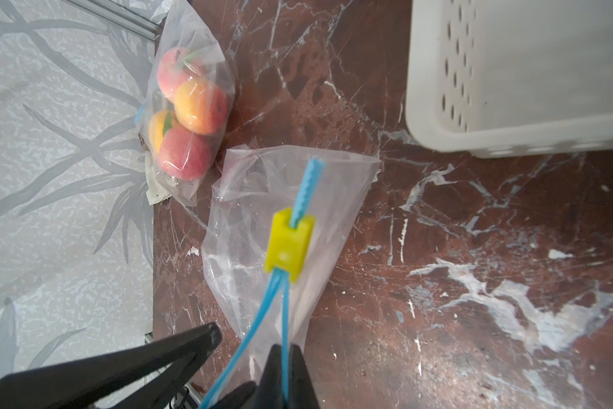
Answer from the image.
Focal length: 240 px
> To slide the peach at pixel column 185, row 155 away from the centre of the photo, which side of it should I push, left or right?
Right
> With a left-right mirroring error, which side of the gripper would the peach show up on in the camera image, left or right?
Right
